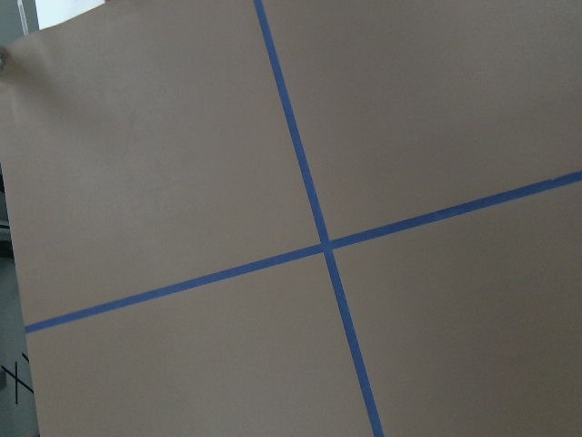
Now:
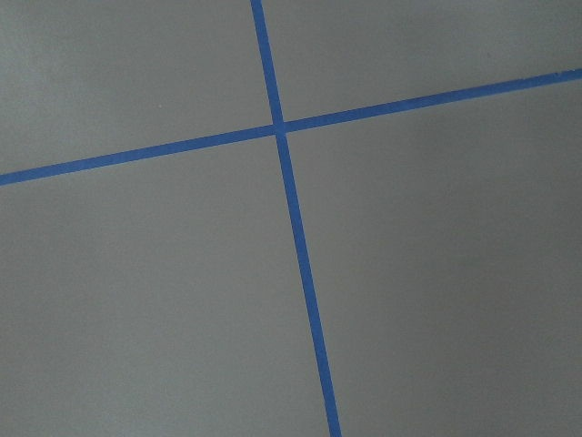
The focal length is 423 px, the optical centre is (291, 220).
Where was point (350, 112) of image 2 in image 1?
[387, 227]
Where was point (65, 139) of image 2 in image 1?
[159, 269]
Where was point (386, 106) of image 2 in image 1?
[419, 218]
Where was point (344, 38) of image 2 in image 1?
[375, 163]
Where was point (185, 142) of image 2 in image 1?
[250, 264]
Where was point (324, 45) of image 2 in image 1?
[358, 171]
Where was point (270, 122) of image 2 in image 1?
[318, 242]
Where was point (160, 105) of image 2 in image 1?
[229, 235]
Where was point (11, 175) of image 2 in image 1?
[122, 300]
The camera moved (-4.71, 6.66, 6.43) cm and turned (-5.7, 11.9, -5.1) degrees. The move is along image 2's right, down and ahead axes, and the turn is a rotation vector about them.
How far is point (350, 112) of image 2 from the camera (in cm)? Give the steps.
Match in image 1: (387, 227)
Lens distortion: small
With the camera's turn undone = (387, 227) rotated by (5.7, -11.9, 5.1) degrees = (299, 190)
Shift in y = 190 - 112 = 78 px
Pixels from centre = 190 - 220 = -30 px
Depth = (focal length × move down - pixels from centre × move ahead) / shift = (423 × 6.66 - (-30) × 6.43) / 78 = (2817.18 - (-192.9)) / 78 = 3010.08 / 78 = 38.6 cm
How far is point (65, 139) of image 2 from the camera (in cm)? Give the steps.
Match in image 1: (159, 269)
Lens distortion: small
With the camera's turn undone = (159, 269) rotated by (5.7, -11.9, 5.1) degrees = (53, 212)
Shift in y = 212 - 139 = 73 px
Pixels from centre = 212 - 220 = -8 px
Depth = (focal length × move down - pixels from centre × move ahead) / shift = (423 × 6.66 - (-8) × 6.43) / 73 = (2817.18 - (-51.44)) / 73 = 2868.62 / 73 = 39.3 cm
